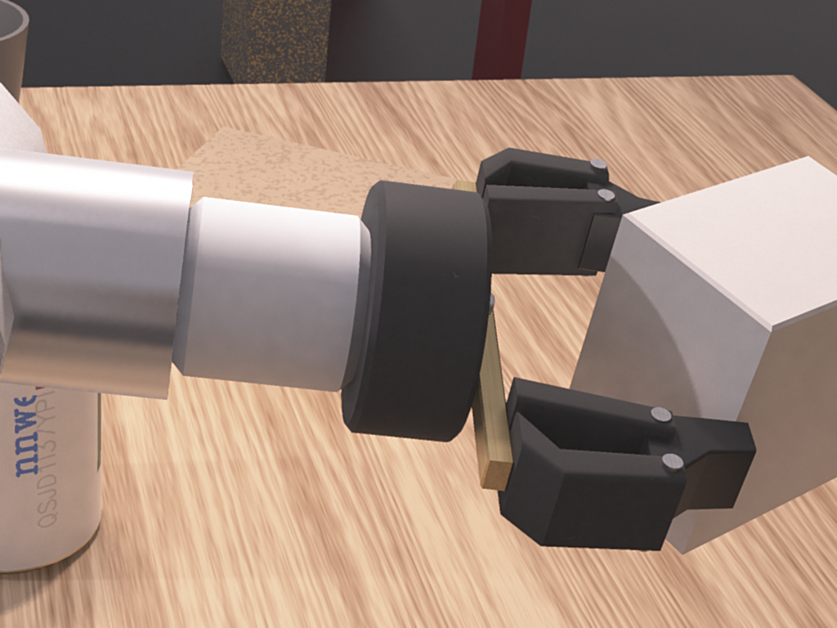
What's the z-distance of pixel (11, 530) from the camera? [centimeters] Format: JSON
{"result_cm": 60.9}

How far into the scene is the block @ (730, 328), counting from the camera? [centimeters] Format: JSON
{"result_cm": 35.3}

Which one is closer to the lens, pixel (592, 276) or pixel (493, 421), in this image? Format: JSON
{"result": "pixel (493, 421)"}

What's the camera depth reading for pixel (163, 617)? [centimeters] Format: JSON
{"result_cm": 61.2}

Estimate the camera's range to pixel (826, 325). [centimeters] Format: JSON
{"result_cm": 35.9}

What distance is pixel (725, 468) from the camera at? [centimeters] Format: JSON
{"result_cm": 35.3}

Tell me the distance between the camera and pixel (455, 262). [centimeters] Format: JSON
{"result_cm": 35.8}

